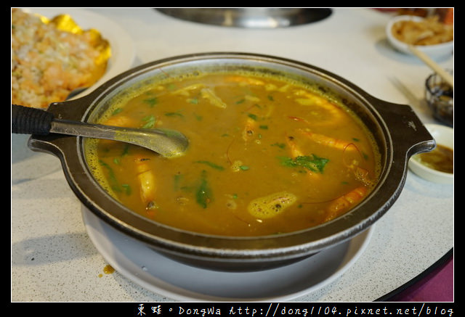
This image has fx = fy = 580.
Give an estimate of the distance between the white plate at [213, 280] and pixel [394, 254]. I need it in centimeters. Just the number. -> 16.7
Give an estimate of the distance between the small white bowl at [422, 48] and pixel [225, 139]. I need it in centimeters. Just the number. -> 35.0
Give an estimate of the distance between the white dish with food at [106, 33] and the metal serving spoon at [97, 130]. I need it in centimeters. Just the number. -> 27.1
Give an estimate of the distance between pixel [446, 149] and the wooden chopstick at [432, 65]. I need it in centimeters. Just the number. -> 11.6
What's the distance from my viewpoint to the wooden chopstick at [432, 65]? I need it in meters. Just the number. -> 0.673
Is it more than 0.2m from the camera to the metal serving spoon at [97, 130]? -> Yes.
